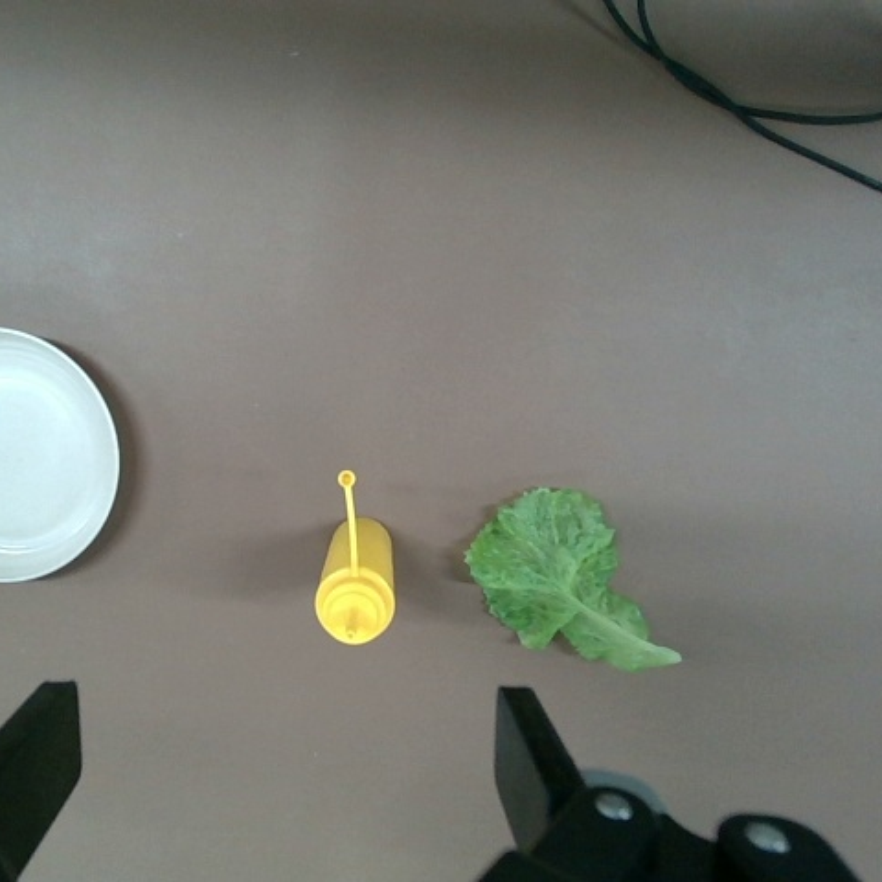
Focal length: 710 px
Q: Sweeping across the image from its right edge, which of the lettuce leaf or the yellow squeeze bottle near column 355, row 596 would the gripper draw level with first?
A: The lettuce leaf
Q: Which side of the yellow squeeze bottle near column 355, row 596, left or right from the camera's view, is farther from the lettuce leaf for a hand to reach in?
A: Left
